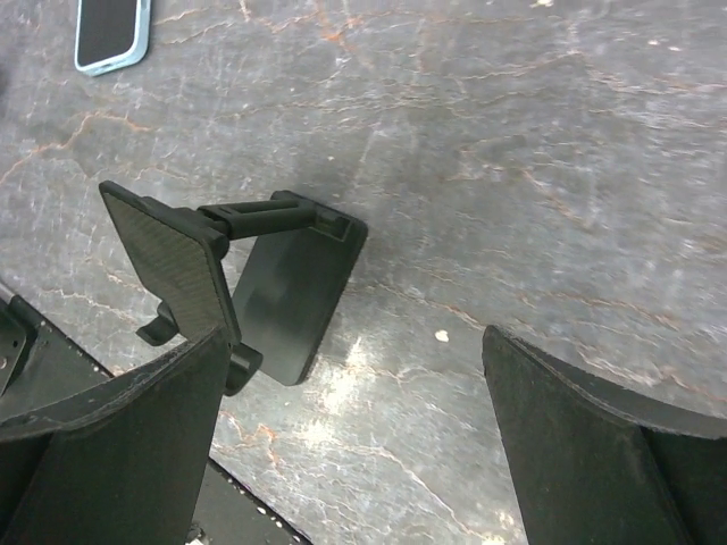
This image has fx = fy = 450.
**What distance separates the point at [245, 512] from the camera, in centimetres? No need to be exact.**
Somewhere near 29 centimetres.

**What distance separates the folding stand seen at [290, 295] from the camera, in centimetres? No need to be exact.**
Somewhere near 29 centimetres.

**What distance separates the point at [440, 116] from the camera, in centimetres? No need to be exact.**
Somewhere near 27 centimetres.

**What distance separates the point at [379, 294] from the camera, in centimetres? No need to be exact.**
Somewhere near 27 centimetres.

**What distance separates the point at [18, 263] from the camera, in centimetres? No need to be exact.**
Somewhere near 40 centimetres.

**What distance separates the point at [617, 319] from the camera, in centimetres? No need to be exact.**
Somewhere near 22 centimetres.

